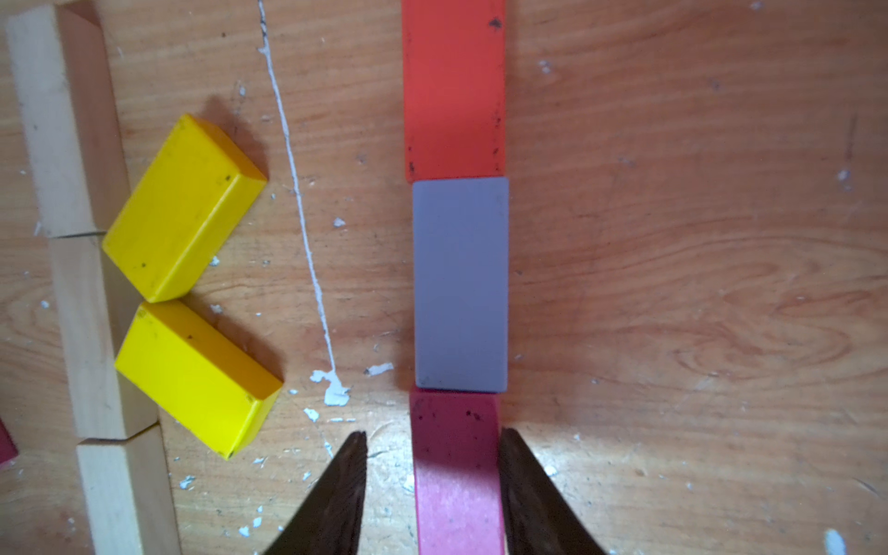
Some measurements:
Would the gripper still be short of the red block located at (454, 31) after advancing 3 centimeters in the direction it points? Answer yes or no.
Yes.

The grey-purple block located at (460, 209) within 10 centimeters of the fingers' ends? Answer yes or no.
Yes.

